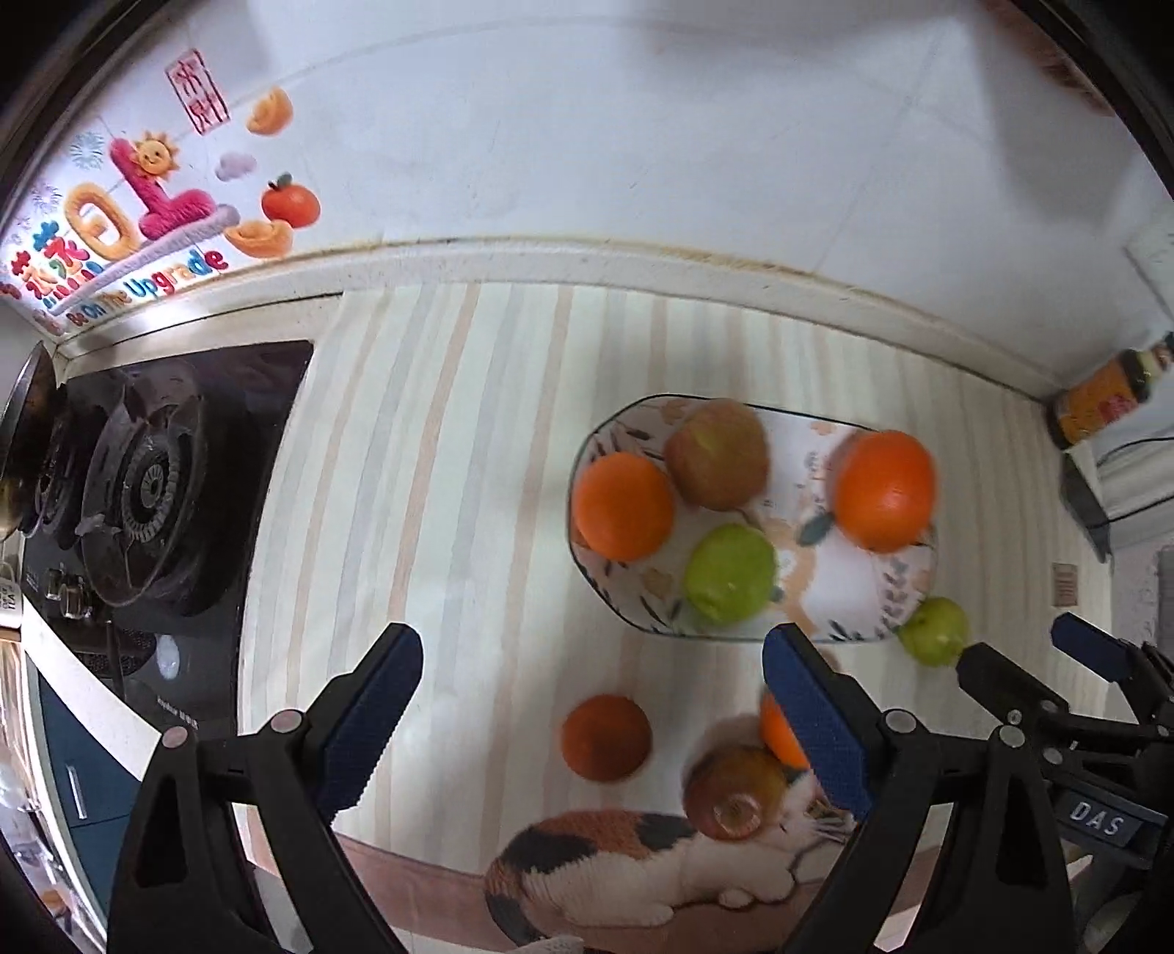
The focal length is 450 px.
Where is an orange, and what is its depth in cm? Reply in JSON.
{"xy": [621, 501], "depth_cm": 24.2}
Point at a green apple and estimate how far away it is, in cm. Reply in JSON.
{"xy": [935, 634], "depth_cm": 24.0}
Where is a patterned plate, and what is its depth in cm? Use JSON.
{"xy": [841, 591], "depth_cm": 28.4}
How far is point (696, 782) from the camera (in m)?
0.229
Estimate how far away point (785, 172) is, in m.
0.225
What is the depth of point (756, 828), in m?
0.199
